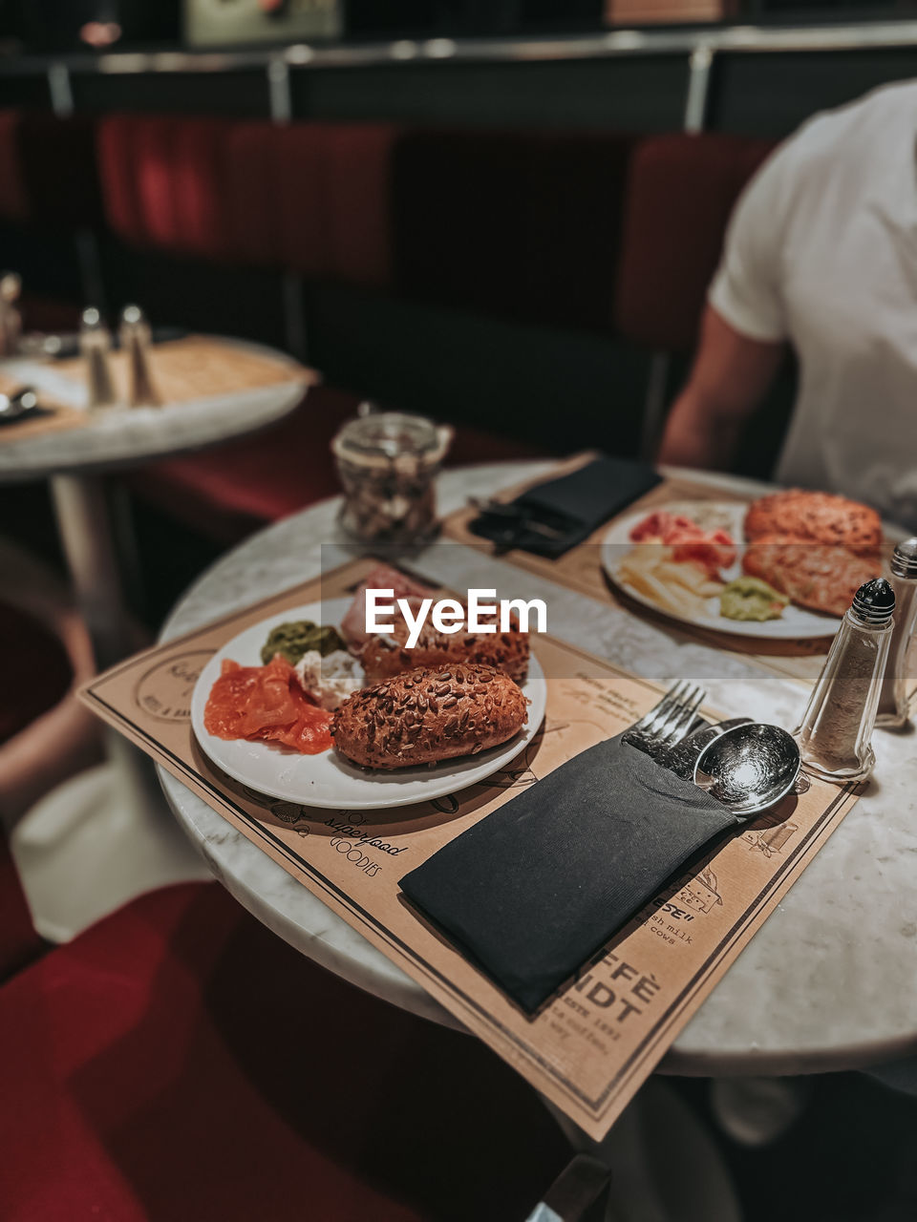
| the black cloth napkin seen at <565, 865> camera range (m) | 0.60 |
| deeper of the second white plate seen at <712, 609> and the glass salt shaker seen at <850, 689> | second white plate |
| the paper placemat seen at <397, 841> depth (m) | 0.63 |
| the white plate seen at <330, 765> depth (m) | 0.67 |
